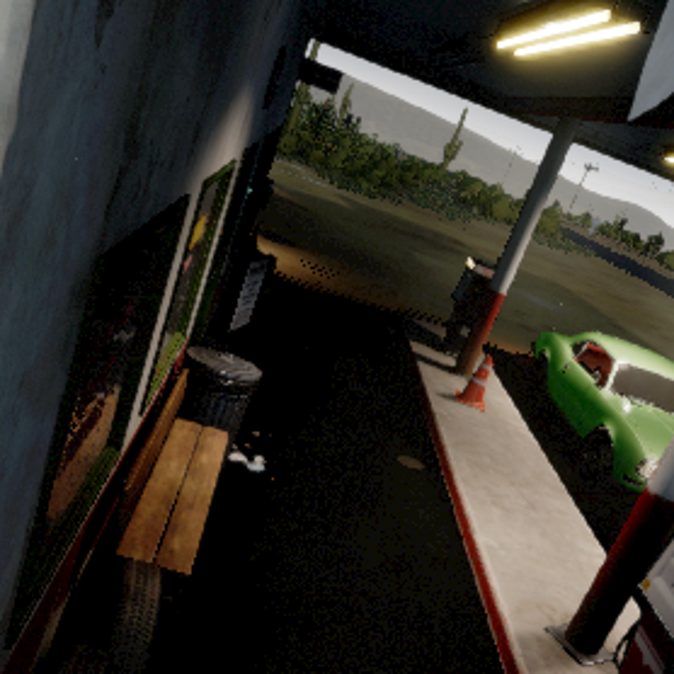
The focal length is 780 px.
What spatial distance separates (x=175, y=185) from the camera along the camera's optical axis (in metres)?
3.68

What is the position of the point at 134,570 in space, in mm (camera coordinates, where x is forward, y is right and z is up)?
(3992, -1057, -1239)

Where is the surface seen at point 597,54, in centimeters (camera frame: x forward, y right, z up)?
(672, 220, 234)

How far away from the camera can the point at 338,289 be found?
49.7 ft

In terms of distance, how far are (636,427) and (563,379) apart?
2.20 m

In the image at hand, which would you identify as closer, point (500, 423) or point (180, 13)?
point (180, 13)

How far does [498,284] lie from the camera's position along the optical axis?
36.7 feet

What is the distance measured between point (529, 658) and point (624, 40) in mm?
4481

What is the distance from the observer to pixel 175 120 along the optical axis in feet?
10.3

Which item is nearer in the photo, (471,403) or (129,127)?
(129,127)

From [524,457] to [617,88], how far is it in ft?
13.7

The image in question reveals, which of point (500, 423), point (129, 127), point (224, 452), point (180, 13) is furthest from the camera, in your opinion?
point (500, 423)

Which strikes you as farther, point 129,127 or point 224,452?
point 224,452

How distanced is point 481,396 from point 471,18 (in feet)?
16.0

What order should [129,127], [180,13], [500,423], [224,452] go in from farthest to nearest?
[500,423] > [224,452] > [180,13] > [129,127]

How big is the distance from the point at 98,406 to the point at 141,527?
4.43 ft

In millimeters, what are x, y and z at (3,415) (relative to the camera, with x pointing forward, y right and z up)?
(1962, -836, -207)

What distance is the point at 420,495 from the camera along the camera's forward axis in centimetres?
771

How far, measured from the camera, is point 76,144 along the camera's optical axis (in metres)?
1.90

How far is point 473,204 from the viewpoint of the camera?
55.5m

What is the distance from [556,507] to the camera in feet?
26.5

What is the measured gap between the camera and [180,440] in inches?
238

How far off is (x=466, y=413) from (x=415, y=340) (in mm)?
2849
